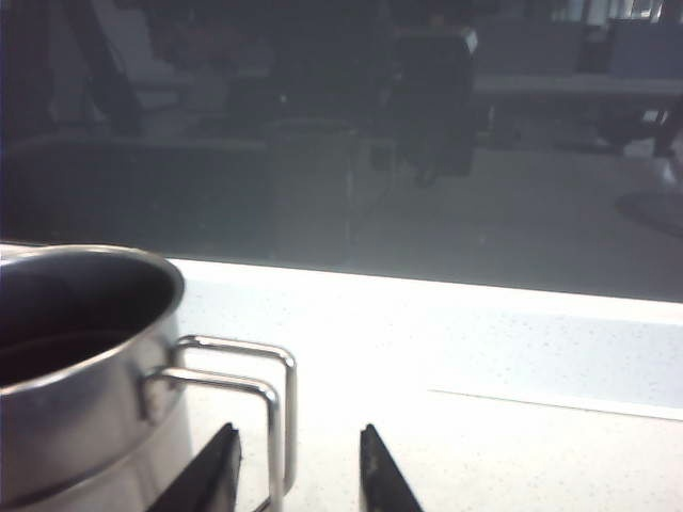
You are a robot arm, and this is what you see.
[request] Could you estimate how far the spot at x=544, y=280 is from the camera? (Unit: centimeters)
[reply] The camera sees the spot at x=544, y=280 at a depth of 25 centimeters.
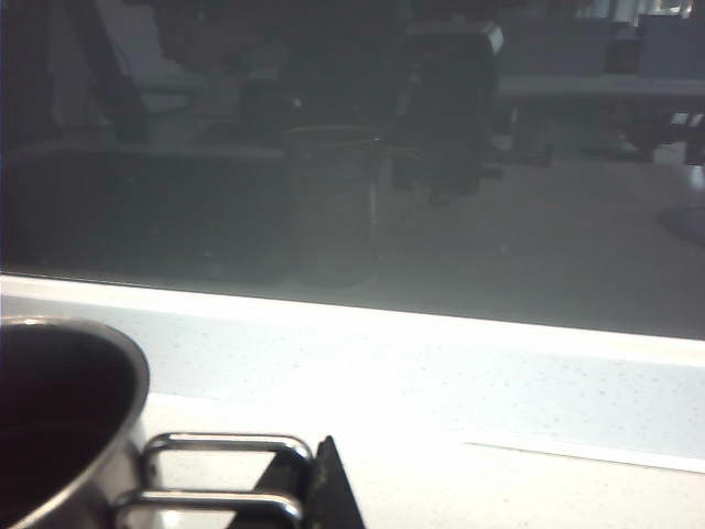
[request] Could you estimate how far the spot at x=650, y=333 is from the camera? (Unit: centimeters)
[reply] The camera sees the spot at x=650, y=333 at a depth of 23 centimeters.
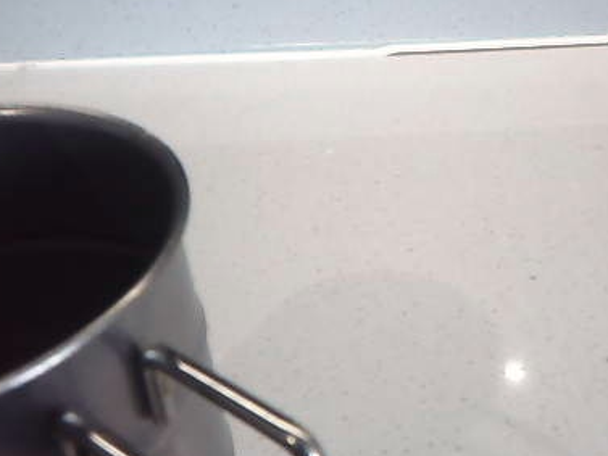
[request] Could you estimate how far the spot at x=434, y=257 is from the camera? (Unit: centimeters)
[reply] The camera sees the spot at x=434, y=257 at a depth of 26 centimeters.
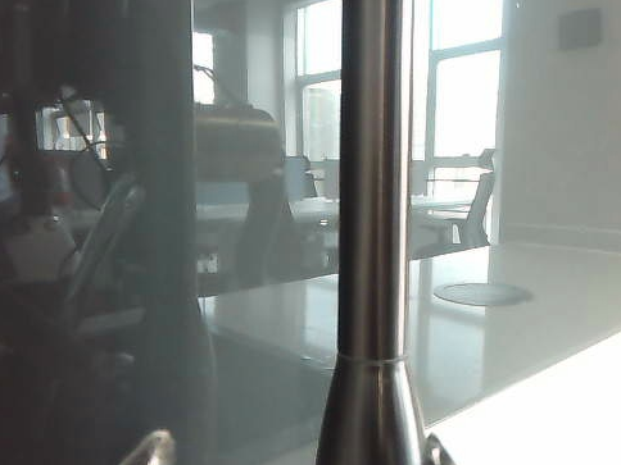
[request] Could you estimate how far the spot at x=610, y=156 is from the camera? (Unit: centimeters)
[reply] The camera sees the spot at x=610, y=156 at a depth of 52 centimeters.
